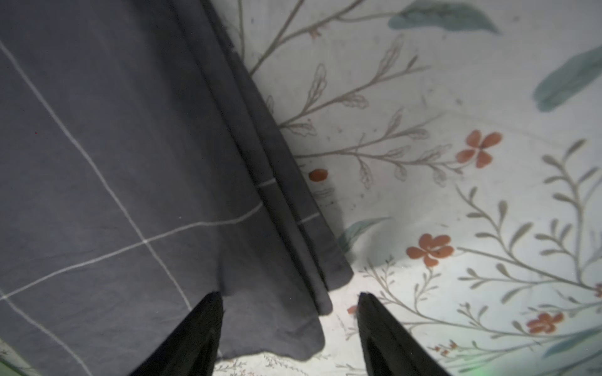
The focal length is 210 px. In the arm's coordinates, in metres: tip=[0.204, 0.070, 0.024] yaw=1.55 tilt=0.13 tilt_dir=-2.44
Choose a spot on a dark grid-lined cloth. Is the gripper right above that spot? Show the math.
Dark grid-lined cloth: at (157, 205)
Going straight down, the gripper lands at: (296, 282)
Error right in the picture ≈ -0.058 m
Error up in the picture ≈ 0.042 m
Picture right, in the arm's axes = (cos(yaw), sin(yaw)) = (cos(1.55), sin(1.55)) = (0.021, 1.000)
Picture up, in the arm's axes = (-sin(yaw), cos(yaw)) = (-1.000, 0.021)
Move = error right × picture right + error up × picture up = -0.058 × (0.021, 1.000) + 0.042 × (-1.000, 0.021) = (-0.043, -0.057) m
Goal = tip + move = (0.204, 0.070) + (-0.043, -0.057) = (0.161, 0.013) m
Length of the move = √((-0.043)² + (-0.057)²) = 0.071 m
Lined up (within 0.02 m)? 0.071 ≥ 0.02, so no
